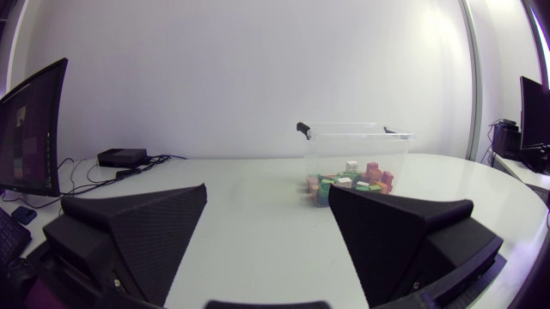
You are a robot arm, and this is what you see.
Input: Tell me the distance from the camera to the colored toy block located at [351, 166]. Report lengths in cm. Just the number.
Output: 39.9
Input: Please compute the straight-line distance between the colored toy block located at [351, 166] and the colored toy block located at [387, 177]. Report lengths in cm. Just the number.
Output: 11.6
